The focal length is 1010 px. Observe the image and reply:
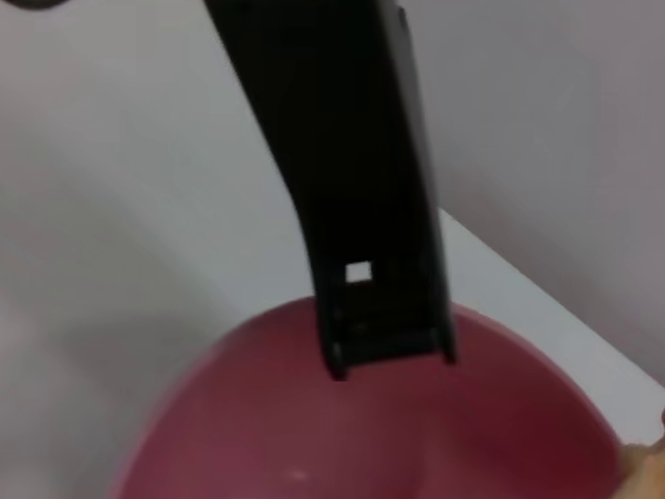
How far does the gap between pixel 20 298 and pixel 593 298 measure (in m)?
0.264

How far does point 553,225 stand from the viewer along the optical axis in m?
0.479

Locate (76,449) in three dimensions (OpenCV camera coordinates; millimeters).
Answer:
(-81, 64, 331)

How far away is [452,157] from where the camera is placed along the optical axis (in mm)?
500

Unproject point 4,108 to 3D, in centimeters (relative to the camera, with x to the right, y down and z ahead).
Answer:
(-13.3, -5.7, 42.3)

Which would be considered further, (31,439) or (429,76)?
(429,76)

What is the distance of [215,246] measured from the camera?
0.411 meters

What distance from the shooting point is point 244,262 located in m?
0.410

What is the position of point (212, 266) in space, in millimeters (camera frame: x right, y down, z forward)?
(-47, 7, 403)

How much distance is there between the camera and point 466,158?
0.495 m

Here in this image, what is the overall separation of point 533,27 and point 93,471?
26.0 centimetres

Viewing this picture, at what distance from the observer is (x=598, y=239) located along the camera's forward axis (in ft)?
1.532

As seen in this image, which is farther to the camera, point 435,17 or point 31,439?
point 435,17

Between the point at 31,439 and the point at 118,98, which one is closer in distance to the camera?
the point at 31,439

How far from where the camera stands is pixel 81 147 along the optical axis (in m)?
0.423

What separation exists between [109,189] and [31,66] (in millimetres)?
75

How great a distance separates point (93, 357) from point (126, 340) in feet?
0.047

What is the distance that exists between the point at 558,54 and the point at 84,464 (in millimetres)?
259

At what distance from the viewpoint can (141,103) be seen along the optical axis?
456 millimetres

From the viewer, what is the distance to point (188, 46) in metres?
0.498

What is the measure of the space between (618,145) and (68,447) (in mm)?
260
